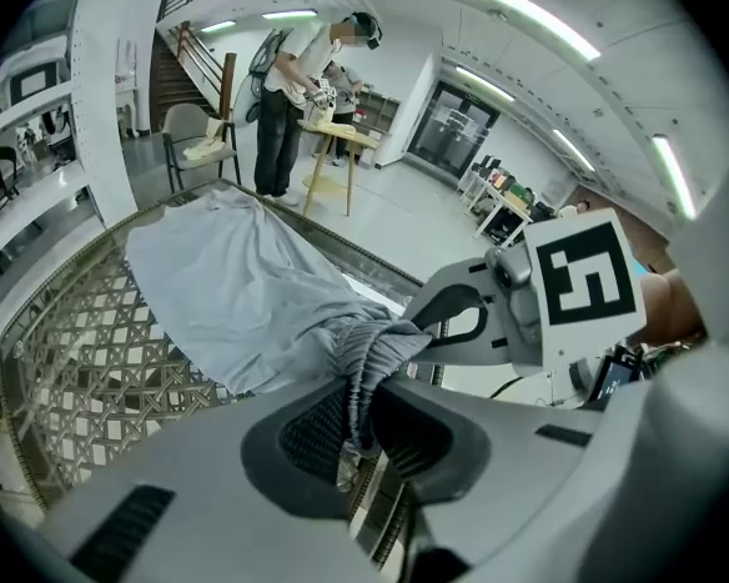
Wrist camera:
The z-distance from the camera to the gathered waistband seen at [373, 350] is 11 cm.
The estimated depth of pixel [468, 237] from the camera is 247 cm.
Compared with pixel [191, 232], pixel [461, 160] is farther from the lens by 376 cm.
Looking through the camera, pixel [298, 318] is about 21 cm away.
Of pixel [499, 361] and pixel [330, 201], the one sitting further away is pixel [330, 201].
Judging by eye, pixel [455, 297] is 18 cm from the camera.
